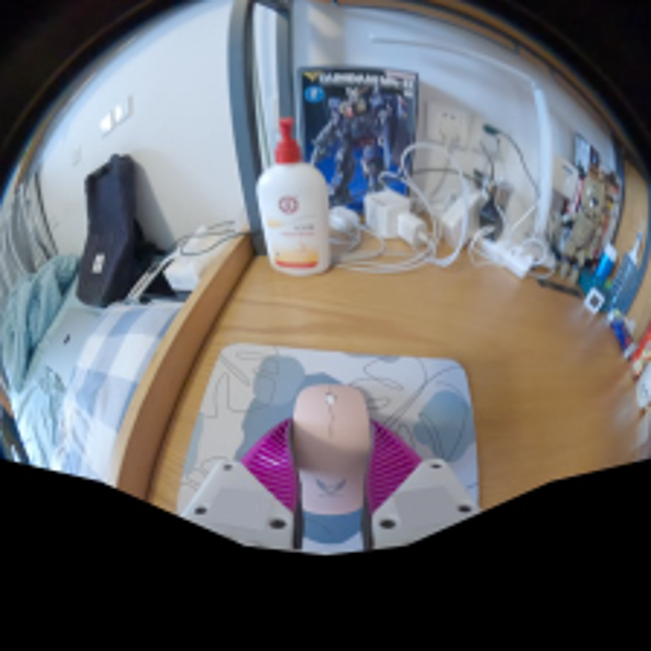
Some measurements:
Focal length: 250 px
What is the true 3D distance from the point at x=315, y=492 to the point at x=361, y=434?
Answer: 53 mm.
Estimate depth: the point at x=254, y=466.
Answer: 95 mm.
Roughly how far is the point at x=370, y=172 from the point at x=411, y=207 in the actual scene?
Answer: 97 mm.
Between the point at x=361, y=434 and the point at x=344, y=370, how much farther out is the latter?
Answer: 117 mm.
